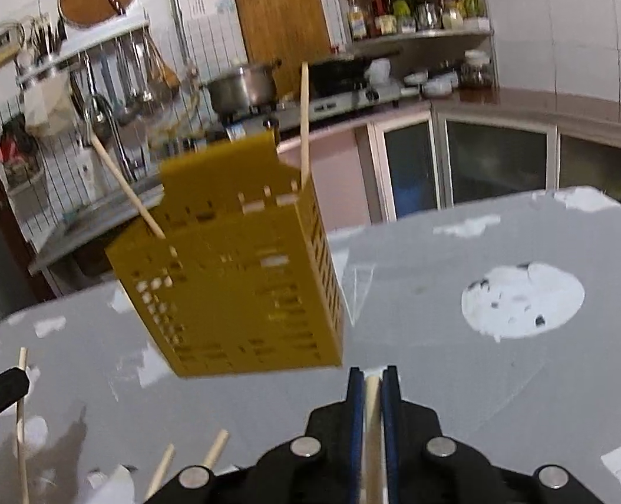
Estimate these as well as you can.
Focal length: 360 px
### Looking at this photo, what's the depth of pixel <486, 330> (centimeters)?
24.9

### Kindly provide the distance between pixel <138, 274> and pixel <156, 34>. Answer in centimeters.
148.8

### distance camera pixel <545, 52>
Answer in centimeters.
123.4

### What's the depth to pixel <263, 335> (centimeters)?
26.0

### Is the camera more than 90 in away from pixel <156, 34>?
no

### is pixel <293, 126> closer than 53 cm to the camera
no

